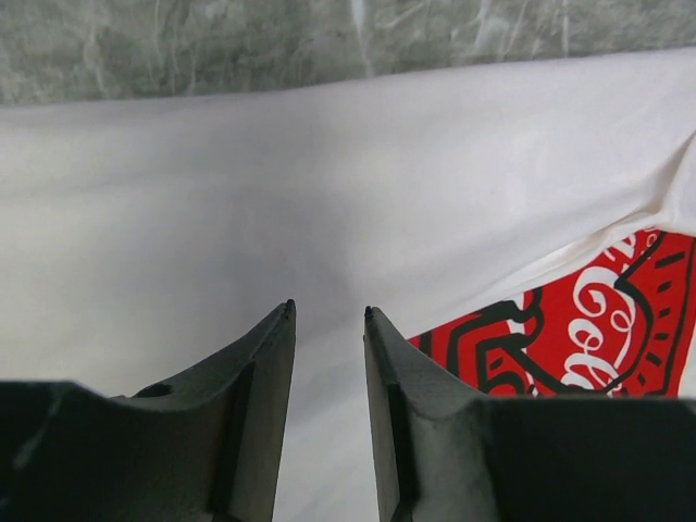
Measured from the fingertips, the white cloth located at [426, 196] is 7.5cm away.
